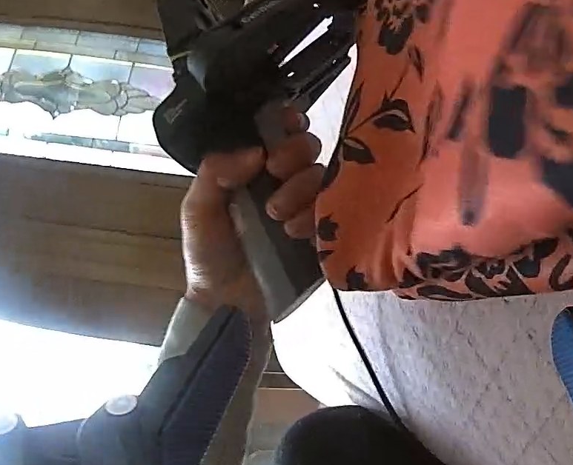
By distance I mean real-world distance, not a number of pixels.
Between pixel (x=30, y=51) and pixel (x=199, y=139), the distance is 128.4 cm.
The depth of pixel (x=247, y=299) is 24.5 cm.
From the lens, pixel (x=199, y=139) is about 23.0 cm away.
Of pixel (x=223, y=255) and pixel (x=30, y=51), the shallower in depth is pixel (x=223, y=255).
